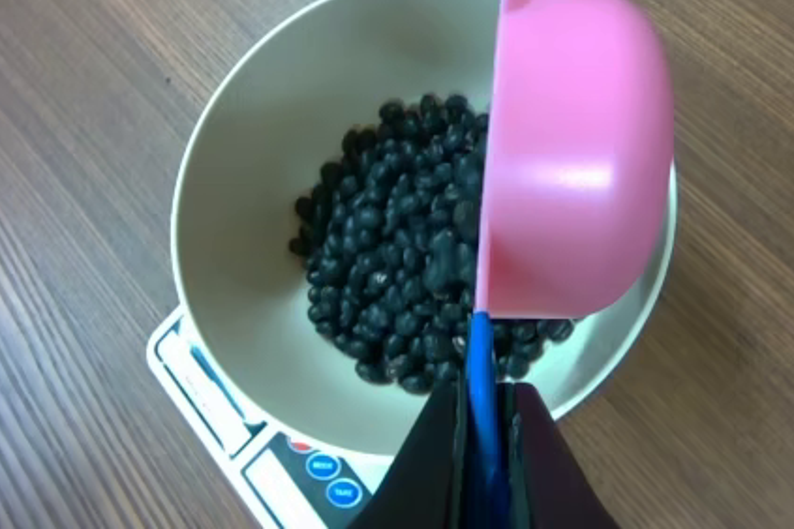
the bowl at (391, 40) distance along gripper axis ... 0.178 metres
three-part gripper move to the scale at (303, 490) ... left: 0.078 metres / down: 0.150 metres / forward: 0.107 metres
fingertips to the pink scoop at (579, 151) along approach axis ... 0.017 metres
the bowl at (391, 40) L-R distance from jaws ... left: 0.040 metres
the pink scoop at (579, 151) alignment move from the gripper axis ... right: 0.014 metres / up: 0.037 metres
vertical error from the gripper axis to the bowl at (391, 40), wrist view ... up: 0.024 metres
